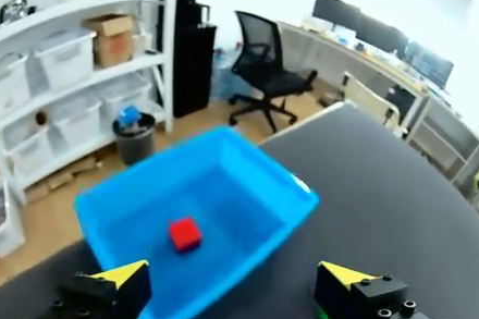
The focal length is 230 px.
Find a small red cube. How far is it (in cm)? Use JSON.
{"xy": [185, 235], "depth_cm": 24.4}
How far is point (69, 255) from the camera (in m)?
0.227
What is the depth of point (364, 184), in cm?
40.0
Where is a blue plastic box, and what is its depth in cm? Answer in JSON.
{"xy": [246, 203], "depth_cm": 32.5}
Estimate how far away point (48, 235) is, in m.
0.906
